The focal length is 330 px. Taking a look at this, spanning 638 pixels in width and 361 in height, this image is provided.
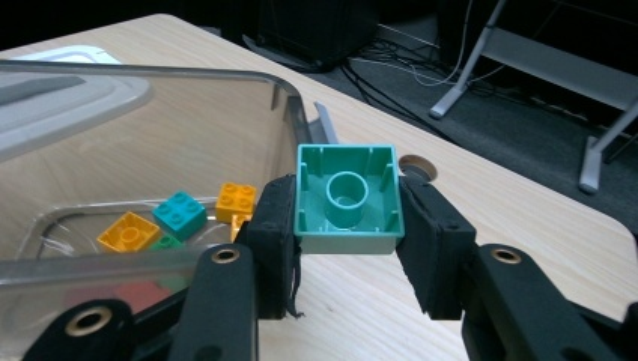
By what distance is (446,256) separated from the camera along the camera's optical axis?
0.235 feet

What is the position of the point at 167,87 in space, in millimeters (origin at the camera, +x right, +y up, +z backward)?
(-113, 69, -244)

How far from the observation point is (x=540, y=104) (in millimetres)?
1960

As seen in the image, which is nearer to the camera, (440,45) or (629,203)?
(629,203)

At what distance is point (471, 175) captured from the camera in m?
0.414

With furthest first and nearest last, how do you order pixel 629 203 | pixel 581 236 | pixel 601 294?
pixel 629 203, pixel 581 236, pixel 601 294

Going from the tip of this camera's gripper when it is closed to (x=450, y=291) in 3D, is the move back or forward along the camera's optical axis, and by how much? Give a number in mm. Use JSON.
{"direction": "back", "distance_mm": 38}

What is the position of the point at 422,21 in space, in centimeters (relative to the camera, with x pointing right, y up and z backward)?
(67.9, 103.8, -213.2)

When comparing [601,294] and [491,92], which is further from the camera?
[491,92]

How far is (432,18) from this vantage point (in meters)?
2.100

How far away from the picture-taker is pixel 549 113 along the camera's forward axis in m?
1.945

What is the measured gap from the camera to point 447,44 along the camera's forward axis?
201.0cm

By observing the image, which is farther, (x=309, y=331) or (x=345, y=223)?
(x=309, y=331)

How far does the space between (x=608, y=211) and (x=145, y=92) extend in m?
1.828

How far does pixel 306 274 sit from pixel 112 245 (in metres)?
0.153

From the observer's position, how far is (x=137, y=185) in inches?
11.69

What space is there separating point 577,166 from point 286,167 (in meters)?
1.887

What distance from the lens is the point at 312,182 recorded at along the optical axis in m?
0.109

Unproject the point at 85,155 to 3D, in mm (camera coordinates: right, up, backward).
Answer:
(-192, 20, -267)

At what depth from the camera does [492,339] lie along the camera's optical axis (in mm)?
64

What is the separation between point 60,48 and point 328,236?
1.810ft

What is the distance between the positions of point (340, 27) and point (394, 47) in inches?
26.37

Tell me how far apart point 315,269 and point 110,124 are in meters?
0.204

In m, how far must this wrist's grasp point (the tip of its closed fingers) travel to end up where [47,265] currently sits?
0.117

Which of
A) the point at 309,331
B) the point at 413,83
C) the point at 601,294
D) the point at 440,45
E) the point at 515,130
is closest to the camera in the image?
the point at 309,331

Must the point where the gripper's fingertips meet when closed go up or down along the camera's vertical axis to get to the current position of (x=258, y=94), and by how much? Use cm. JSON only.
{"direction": "up", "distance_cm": 7.4}

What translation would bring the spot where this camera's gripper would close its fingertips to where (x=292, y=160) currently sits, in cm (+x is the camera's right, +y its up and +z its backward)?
(-2.6, 2.0, -10.6)
